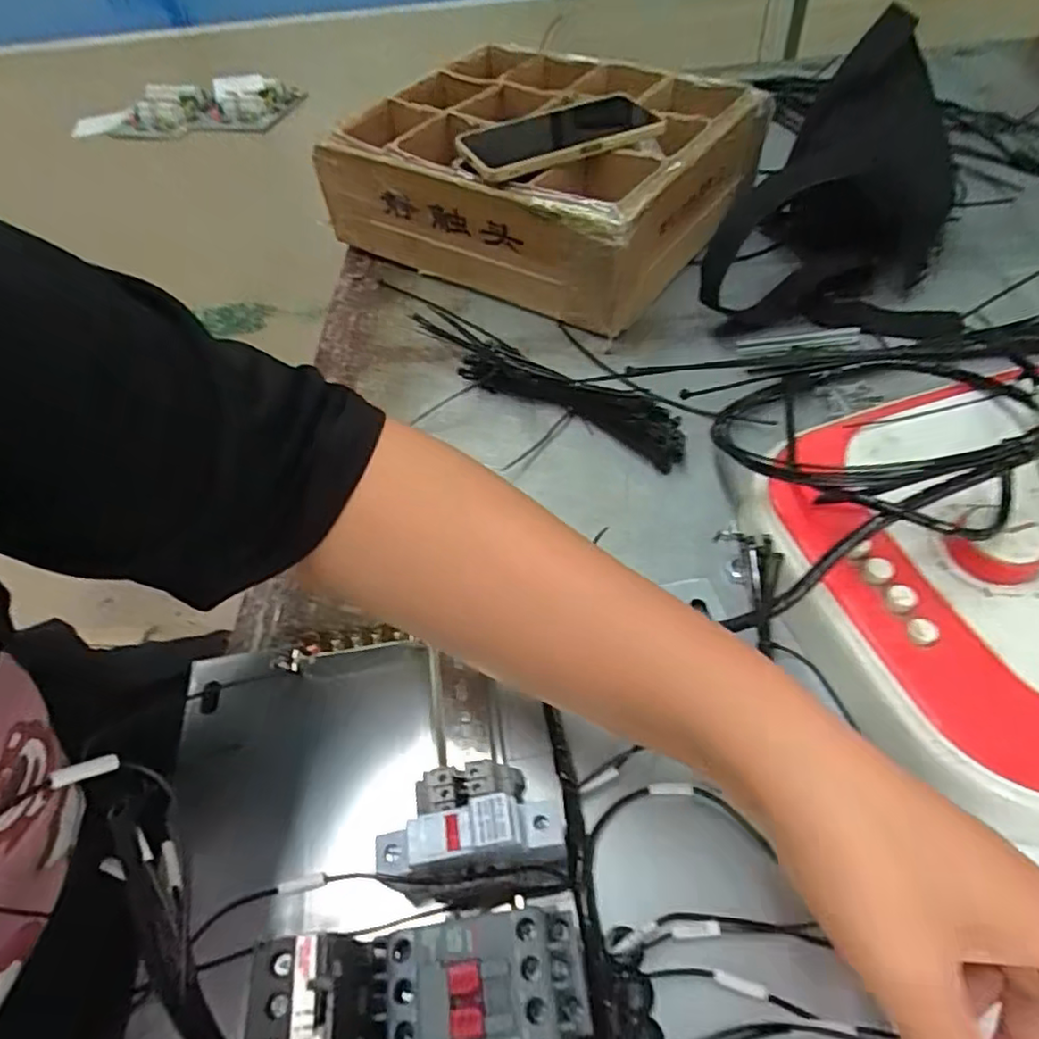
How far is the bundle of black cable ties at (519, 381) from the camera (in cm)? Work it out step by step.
Edges: (411, 318), (685, 446)
Actual span: about 24.8 cm
Span in pixels = sqrt((685 - 411)^2 + (446 - 318)^2) = 302 px
Focal length: about 630 px
Distance from the camera = focal length * actual span / span in pixels = 630 * 24.8 / 302 = 51.7 cm
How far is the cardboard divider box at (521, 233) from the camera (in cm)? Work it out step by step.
Edges: (341, 125), (707, 245)
Actual span: about 38.8 cm
Span in pixels = sqrt((707 - 341)^2 + (245 - 125)^2) = 385 px
Distance from the camera = focal length * actual span / span in pixels = 630 * 38.8 / 385 = 63.5 cm
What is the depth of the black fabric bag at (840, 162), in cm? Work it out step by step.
Edges: (891, 4), (891, 337)
Actual span: about 30.2 cm
Span in pixels = 337 - 4 = 333 px
Distance from the camera = focal length * actual span / span in pixels = 630 * 30.2 / 333 = 57.1 cm
